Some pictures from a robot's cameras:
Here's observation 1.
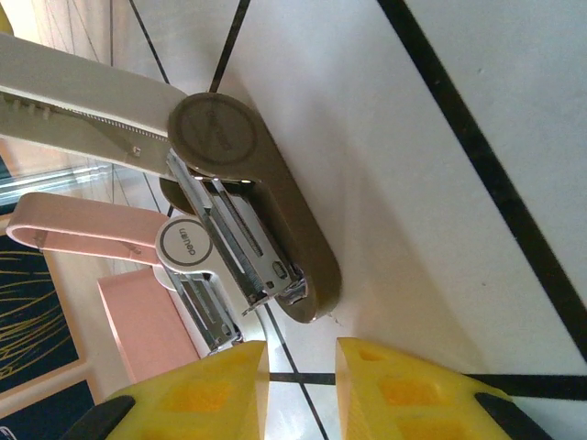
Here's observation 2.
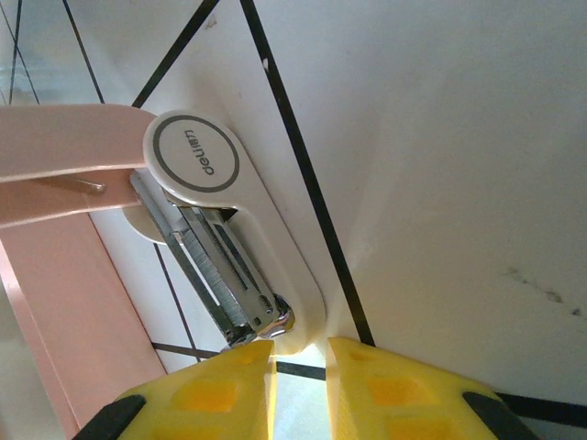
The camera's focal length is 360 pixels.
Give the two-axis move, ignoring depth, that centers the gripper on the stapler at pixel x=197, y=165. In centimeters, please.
left: 2.4 centimeters / up: 4.8 centimeters

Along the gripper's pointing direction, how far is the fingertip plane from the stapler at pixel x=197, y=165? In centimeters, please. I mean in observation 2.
about 1.1 centimeters

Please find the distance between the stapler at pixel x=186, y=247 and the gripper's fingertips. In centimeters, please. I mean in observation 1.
about 7.5 centimeters

